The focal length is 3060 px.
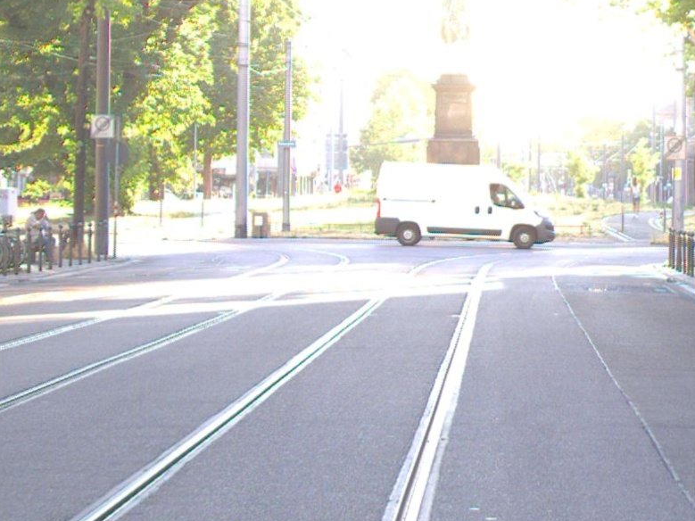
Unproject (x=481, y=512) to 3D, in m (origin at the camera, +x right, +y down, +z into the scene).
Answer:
(0.65, 1.21, 14.74)

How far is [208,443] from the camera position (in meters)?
18.8

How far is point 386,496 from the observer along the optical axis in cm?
1571

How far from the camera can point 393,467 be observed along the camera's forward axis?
57.1 ft

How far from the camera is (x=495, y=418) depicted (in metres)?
21.2

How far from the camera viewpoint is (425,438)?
19.5 metres

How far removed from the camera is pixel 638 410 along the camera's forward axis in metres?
22.3

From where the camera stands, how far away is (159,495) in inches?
613

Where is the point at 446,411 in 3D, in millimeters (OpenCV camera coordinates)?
(699, 1064, 21664)

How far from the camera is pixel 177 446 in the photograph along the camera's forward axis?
18.7m

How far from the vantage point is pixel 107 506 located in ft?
49.4

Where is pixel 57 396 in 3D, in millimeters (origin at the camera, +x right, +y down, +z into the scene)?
(-2165, 1012, 23015)
